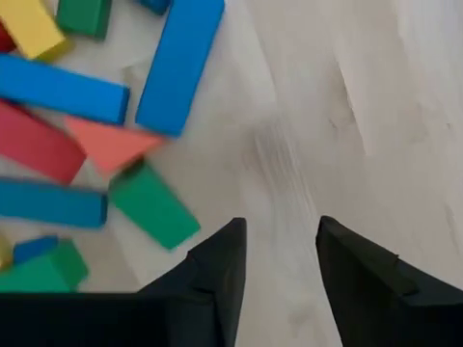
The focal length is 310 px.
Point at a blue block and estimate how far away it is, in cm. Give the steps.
Position in the image: (35, 83)
Edges: (54, 109), (65, 70)
Apparent span = sqrt((65 - 54)^2 + (109 - 70)^2) = 41 px
Actual span: about 2.4 cm
Depth = focal length * actual span / apparent span = 310 * 2.4 / 41 = 18.1 cm
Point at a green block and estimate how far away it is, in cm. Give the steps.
Position in the image: (142, 197)
Edges: (120, 173), (185, 238)
Apparent span = sqrt((185 - 120)^2 + (238 - 173)^2) = 92 px
Actual span: about 6.1 cm
Depth = focal length * actual span / apparent span = 310 * 6.1 / 92 = 20.6 cm
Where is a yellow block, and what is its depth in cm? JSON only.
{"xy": [43, 43], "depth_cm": 18.2}
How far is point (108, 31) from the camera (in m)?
0.198
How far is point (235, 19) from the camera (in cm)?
20.3
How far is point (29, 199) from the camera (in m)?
0.196
